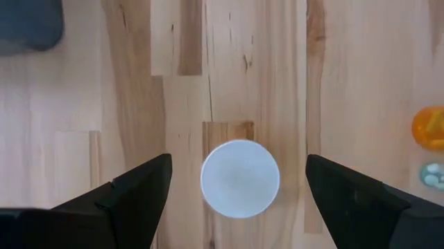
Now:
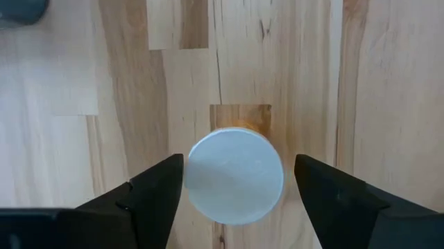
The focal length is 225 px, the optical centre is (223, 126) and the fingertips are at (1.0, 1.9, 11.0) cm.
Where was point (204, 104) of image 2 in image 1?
[197, 121]
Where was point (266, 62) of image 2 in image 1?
[249, 88]
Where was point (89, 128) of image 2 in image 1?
[91, 143]
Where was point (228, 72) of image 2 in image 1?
[218, 95]
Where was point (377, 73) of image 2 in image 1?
[334, 100]
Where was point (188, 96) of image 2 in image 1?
[184, 115]
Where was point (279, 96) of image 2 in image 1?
[260, 115]
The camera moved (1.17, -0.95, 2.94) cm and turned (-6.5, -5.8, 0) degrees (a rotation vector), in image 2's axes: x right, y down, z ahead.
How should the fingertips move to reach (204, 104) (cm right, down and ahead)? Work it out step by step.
In image 1: (197, 121)
Lens distortion: small
Without the rotation = (197, 121) rotated by (6.5, 5.8, 0) degrees = (220, 95)
Parallax in x = 220 - 204 = 16 px
Pixels from centre = 220 - 223 = -3 px
Depth = (focal length * move right - pixels from centre * move ahead) / parallax = (225 * 1.17 - (-3) * 2.94) / 16 = (263.25 - (-8.82)) / 16 = 272.07 / 16 = 17.0 cm
Right of the camera = (x - centre x) * depth / focal length = (204 - 223) * 17.0 / 225 = -1.4 cm
Down from the camera = (y - centre y) * depth / focal length = (104 - 126) * 17.0 / 225 = -1.7 cm
From the fingertips = (right, down, depth) - fingertips = (-1.4, -1.7, 17.0) - (1.0, 1.9, 11.0) = (-2.4, -3.6, 6.0) cm
If I closed now, would that point be between the fingertips? no
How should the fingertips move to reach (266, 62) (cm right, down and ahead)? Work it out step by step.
In image 1: (249, 88)
Lens distortion: small
Without the rotation = (249, 88) rotated by (6.5, 5.8, 0) degrees = (273, 60)
Parallax in x = 273 - 266 = 7 px, too small to triangulate
Depth by eye ~ 15.9 cm
Right of the camera = (x - centre x) * depth / focal length = (266 - 223) * 15.9 / 225 = 3.0 cm
Down from the camera = (y - centre y) * depth / focal length = (62 - 126) * 15.9 / 225 = -4.5 cm
From the fingertips = (right, down, depth) - fingertips = (3.0, -4.5, 15.9) - (1.0, 1.9, 11.0) = (2.0, -6.4, 4.9) cm
If I closed now, would that point be between the fingertips? no
